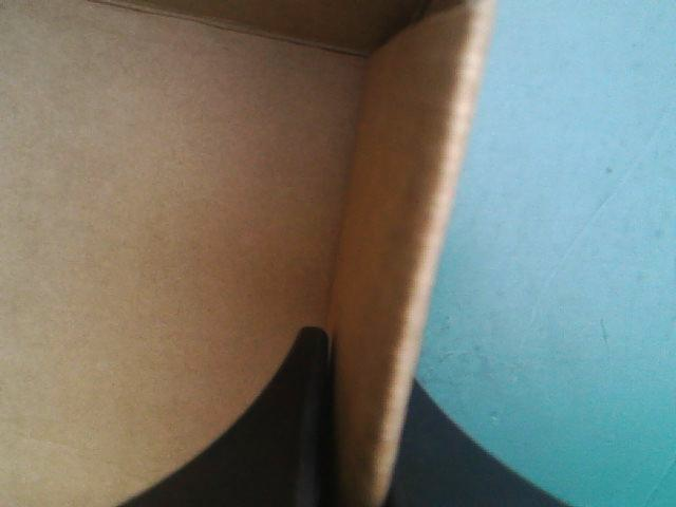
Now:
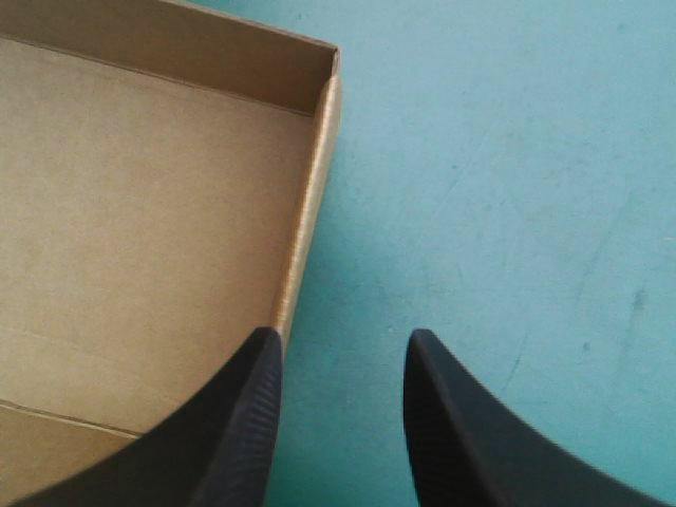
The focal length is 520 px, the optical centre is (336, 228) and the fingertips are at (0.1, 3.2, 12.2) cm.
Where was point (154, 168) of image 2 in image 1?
[100, 160]
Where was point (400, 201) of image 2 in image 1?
[519, 226]
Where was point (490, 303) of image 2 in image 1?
[647, 377]
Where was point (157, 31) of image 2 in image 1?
out of view
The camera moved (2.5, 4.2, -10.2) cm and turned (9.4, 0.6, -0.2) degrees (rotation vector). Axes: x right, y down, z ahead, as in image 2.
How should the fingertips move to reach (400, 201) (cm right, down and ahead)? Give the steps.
Same point in image 1: (519, 226)
Lens distortion: small
Corrected for the turn = (519, 226) rotated by (-9.4, -0.6, 0.2) degrees = (515, 313)
Disparity in x = 515 - 400 = 115 px
Pixels from centre = 515 - 336 = 179 px
Depth = (focal length * move right - pixels from centre * move ahead) / disparity = (520 * 2.5 - 179 * (-10.2)) / 115 = (1300 - (-1825.8)) / 115 = 3125.8 / 115 = 27.2 cm
Right of the camera = (x - centre x) * depth / focal length = (400 - 336) * 27.2 / 520 = 3.3 cm
Down from the camera = (y - centre y) * depth / focal length = (201 - 228) * 27.2 / 520 = -1.4 cm
From the fingertips = (right, down, depth) - fingertips = (3.3, -1.4, 27.2) - (0.1, 3.2, 12.2) = (3.2, -4.6, 15.0) cm
Would the fingertips close on that exact spot? no
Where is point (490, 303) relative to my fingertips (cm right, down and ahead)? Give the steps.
Same point in image 1: (647, 377)
Lens distortion: small
Corrected for the turn = (647, 377) rotated by (-9.4, -0.6, 0.2) degrees = (659, 475)
Disparity in y = 475 - 303 = 172 px
Pixels from centre = 475 - 228 = 247 px
Depth = (focal length * move down - pixels from centre * move ahead) / disparity = (520 * 4.2 - 247 * (-10.2)) / 172 = (2184 - (-2519.4)) / 172 = 4703.4 / 172 = 27.3 cm
Right of the camera = (x - centre x) * depth / focal length = (490 - 336) * 27.3 / 520 = 8.1 cm
Down from the camera = (y - centre y) * depth / focal length = (303 - 228) * 27.3 / 520 = 3.9 cm
From the fingertips = (right, down, depth) - fingertips = (8.1, 3.9, 27.3) - (0.1, 3.2, 12.2) = (8.0, 0.7, 15.1) cm
Would the fingertips close on that exact spot? no
